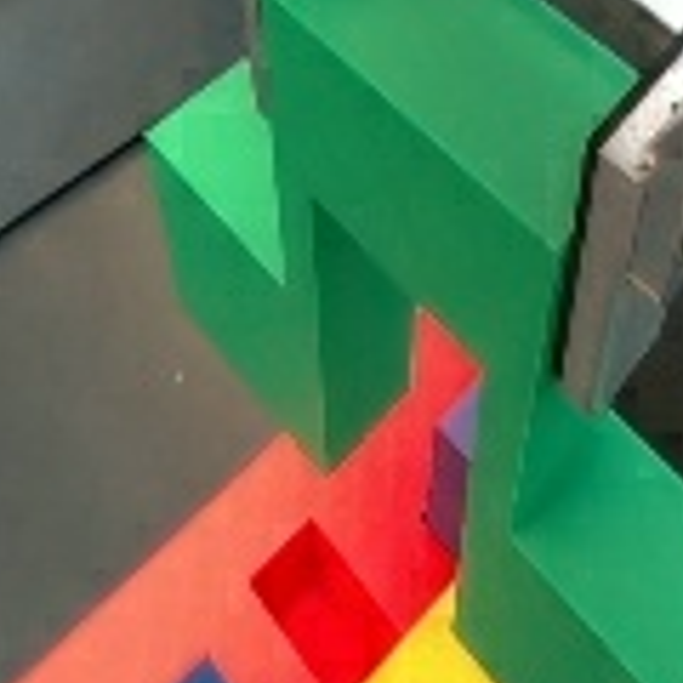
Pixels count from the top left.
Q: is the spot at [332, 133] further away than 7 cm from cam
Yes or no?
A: yes
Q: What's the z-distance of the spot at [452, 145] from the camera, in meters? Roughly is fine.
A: The camera is 0.13 m from the spot at [452, 145].
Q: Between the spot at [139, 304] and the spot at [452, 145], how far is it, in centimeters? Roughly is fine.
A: Roughly 39 cm in a straight line.
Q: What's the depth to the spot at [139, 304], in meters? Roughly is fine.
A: Roughly 0.50 m.
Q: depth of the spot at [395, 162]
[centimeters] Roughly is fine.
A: 14 cm from the camera.
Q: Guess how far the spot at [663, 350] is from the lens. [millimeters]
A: 423 mm.
